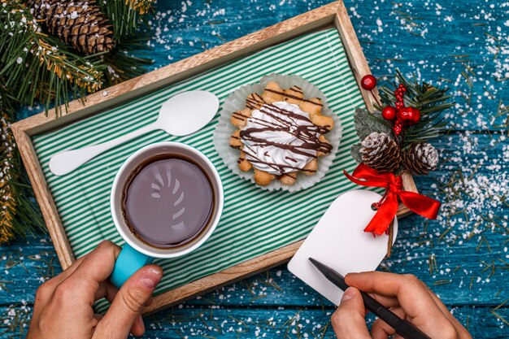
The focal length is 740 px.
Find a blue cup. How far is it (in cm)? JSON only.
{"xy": [137, 245], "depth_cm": 52.2}
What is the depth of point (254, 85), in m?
0.593
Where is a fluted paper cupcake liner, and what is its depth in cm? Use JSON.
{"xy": [240, 105], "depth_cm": 59.5}
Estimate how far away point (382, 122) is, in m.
0.573
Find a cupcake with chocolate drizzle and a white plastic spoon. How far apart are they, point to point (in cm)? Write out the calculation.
Cupcake with chocolate drizzle: at (283, 136), depth ≈ 57.4 cm
White plastic spoon: at (168, 121), depth ≈ 59.6 cm
Gap across the image ≈ 9.2 cm
Depth gap = 59.6 - 57.4 = 2.2 cm
Straight-line distance = √(gap across the image² + depth gap²) = √(9.2² + 2.2²) = 9.5 cm
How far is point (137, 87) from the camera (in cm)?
58.7
